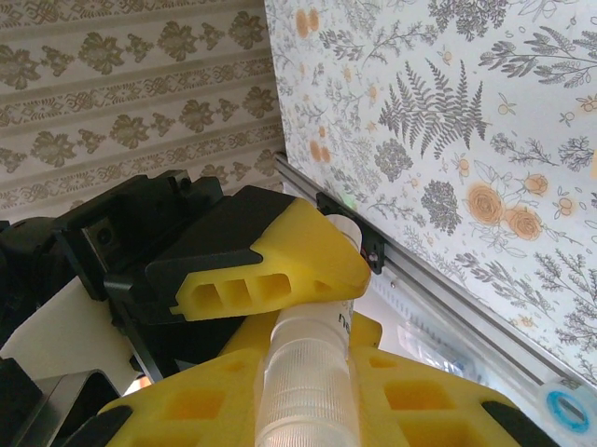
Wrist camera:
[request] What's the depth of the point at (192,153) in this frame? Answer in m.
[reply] 0.778 m
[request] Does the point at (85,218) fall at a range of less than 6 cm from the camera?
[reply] No
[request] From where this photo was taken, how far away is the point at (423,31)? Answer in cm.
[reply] 34.1 cm
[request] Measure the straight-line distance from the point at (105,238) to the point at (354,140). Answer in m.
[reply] 0.432 m
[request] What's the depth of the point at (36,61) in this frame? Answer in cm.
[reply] 60.2 cm
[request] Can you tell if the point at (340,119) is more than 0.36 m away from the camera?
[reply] Yes
